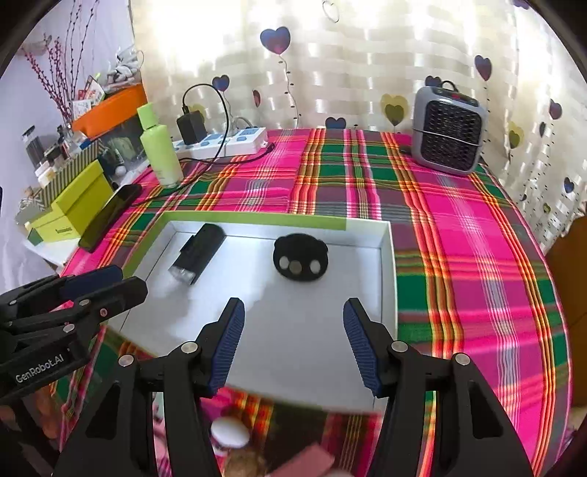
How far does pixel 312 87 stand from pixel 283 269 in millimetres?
402

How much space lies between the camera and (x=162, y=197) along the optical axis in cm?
32.3

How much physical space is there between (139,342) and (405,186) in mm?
355

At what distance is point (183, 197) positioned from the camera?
0.31m

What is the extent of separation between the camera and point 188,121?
1.180 feet

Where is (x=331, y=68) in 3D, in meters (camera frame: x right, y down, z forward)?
(0.079, -0.356, 0.344)

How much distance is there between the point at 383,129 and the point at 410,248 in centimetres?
35.9

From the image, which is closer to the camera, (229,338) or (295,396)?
(229,338)

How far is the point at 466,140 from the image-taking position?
226 millimetres

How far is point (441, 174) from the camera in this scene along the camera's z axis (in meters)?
0.28

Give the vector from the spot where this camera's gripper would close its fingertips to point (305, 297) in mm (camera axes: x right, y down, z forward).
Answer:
(10, 5, 51)

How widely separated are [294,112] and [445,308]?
0.47 metres

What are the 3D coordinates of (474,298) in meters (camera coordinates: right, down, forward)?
(0.166, 0.048, 0.152)

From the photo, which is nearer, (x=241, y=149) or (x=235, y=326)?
(x=235, y=326)

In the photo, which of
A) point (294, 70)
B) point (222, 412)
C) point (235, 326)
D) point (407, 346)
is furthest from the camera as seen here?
point (294, 70)

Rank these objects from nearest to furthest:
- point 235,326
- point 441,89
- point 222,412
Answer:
point 235,326
point 222,412
point 441,89

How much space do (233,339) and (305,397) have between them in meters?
0.08

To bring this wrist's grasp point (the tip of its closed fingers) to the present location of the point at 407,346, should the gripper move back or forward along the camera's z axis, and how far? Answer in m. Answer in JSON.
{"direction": "back", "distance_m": 0.057}

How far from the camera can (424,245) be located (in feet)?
0.65

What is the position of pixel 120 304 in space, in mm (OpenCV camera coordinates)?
(-102, 35, 102)

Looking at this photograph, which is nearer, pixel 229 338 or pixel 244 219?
pixel 229 338

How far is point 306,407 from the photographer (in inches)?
4.87

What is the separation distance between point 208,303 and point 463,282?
23.6 cm

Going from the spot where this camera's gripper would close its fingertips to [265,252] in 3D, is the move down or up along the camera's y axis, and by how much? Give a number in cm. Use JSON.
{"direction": "up", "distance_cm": 3.0}

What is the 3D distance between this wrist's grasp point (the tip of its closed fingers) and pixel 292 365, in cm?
5.1

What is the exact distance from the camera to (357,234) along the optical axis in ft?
0.64

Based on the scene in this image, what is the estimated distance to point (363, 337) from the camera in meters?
0.09
